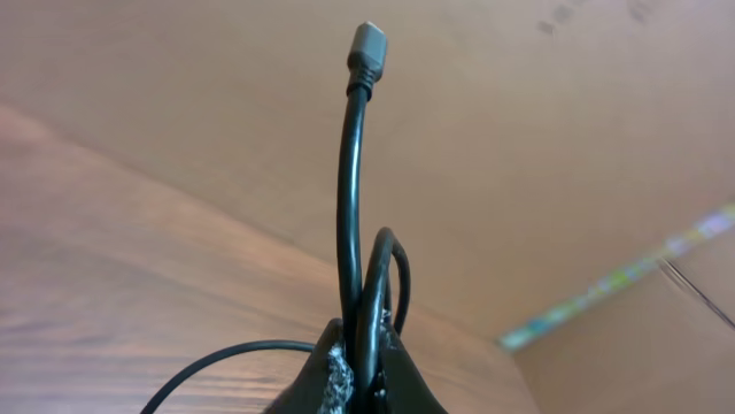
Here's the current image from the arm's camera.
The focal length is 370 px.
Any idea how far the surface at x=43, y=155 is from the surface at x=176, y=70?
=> 18.4cm
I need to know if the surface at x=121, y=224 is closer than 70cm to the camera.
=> Yes
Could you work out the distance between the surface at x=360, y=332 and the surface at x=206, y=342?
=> 41.1cm
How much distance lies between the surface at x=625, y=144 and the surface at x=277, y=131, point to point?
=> 59.7cm
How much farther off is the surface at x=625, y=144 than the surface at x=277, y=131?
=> 11.6cm
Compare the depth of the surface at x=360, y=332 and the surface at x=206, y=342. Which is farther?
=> The surface at x=206, y=342
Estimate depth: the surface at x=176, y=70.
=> 46.6cm
